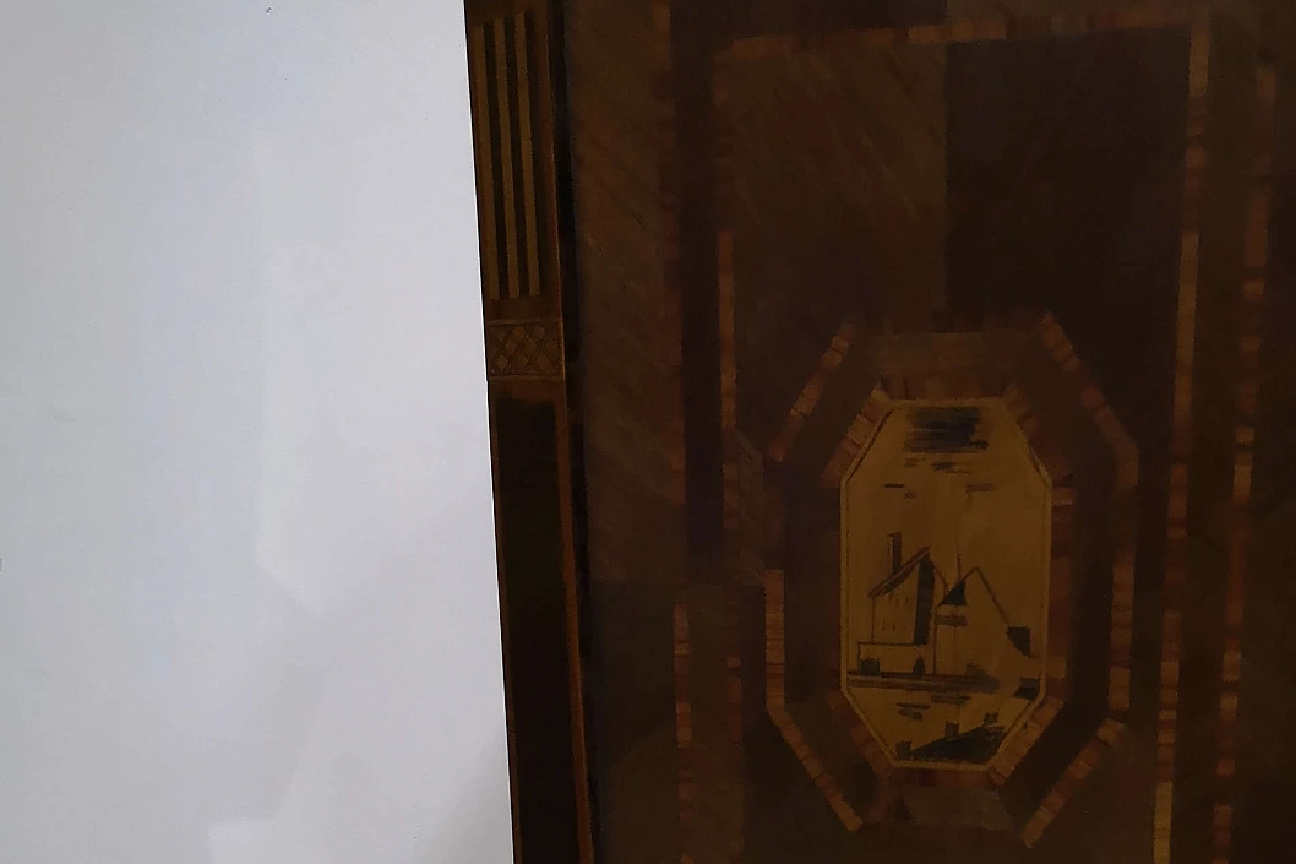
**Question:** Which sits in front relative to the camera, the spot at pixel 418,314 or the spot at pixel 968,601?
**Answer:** the spot at pixel 968,601

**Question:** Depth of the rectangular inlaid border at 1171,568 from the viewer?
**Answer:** 36.6 inches

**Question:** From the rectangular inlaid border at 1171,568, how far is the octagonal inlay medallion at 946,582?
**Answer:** 3.8 inches

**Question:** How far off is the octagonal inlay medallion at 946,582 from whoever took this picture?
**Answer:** 37.5 inches

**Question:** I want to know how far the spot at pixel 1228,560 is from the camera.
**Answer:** 36.3 inches

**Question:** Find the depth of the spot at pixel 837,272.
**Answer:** 36.9 inches

